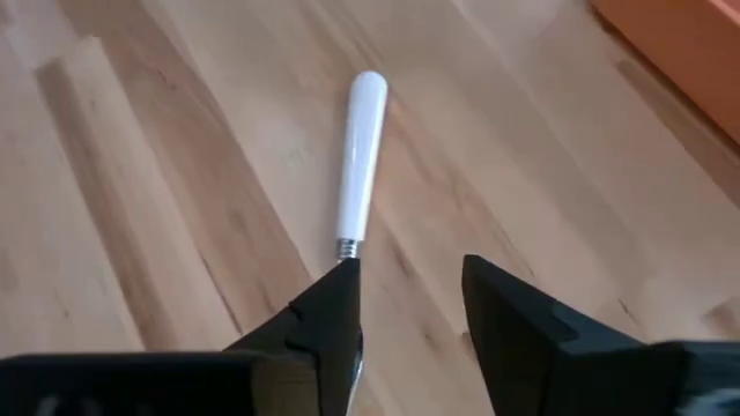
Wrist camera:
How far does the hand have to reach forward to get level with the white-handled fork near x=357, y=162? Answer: 8.5 centimetres along the approach axis.
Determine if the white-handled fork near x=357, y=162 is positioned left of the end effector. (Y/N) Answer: Y
